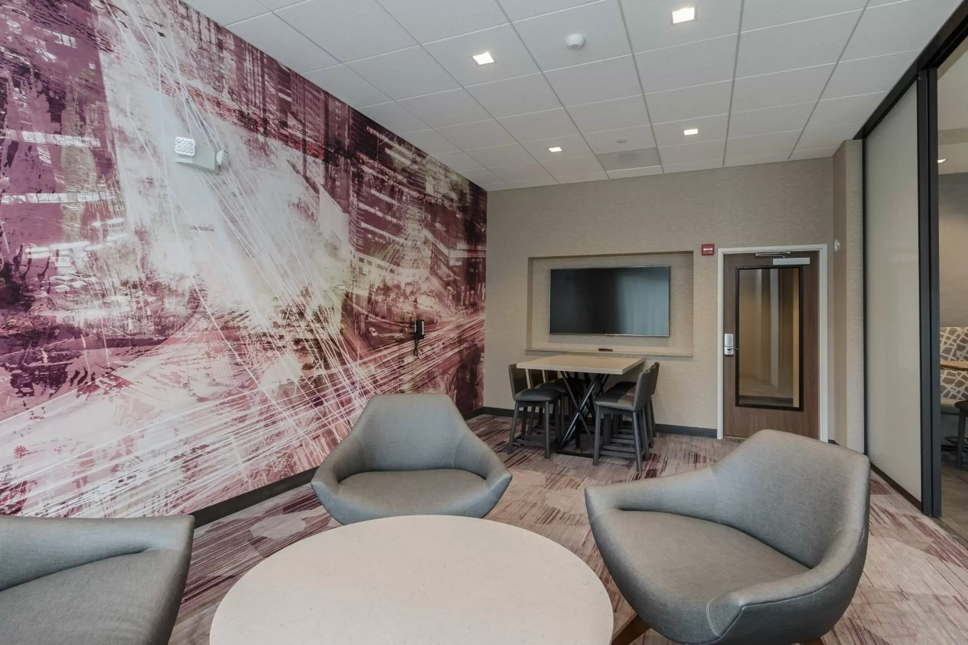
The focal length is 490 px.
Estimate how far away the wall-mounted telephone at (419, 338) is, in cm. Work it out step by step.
Edges: (418, 318), (417, 356)
Actual size parallel to the image plane ≈ 39.8 cm
Size in pixels = √((418 − 417)² + (356 − 318)²) = 38 px
Depth = focal length × actual size / size in pixels = 490 × 39.8 / 38 = 513.2 cm
